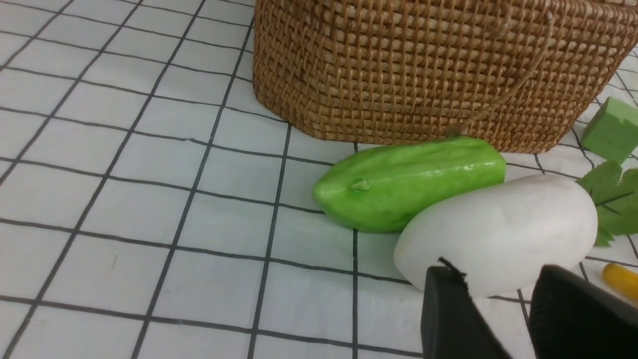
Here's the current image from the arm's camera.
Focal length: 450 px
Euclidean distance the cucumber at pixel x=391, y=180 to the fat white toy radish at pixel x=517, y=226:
64 millimeters.
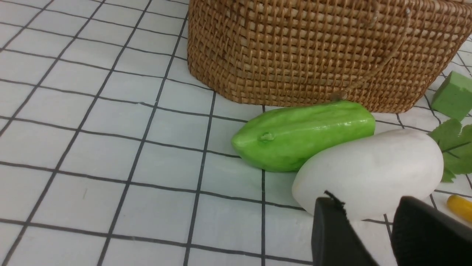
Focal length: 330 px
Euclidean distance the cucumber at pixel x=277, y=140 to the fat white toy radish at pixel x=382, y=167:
69 millimeters.
